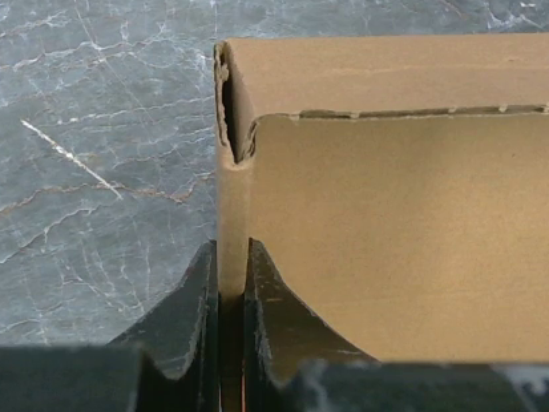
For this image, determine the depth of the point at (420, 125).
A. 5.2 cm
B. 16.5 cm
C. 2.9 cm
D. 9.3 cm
B
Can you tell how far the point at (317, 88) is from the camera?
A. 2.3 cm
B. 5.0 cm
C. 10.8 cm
C
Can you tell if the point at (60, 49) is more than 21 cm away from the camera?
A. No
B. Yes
B
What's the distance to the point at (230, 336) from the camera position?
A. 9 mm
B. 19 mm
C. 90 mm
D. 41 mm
C
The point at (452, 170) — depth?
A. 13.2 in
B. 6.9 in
B
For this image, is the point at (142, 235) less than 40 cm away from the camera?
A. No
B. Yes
B
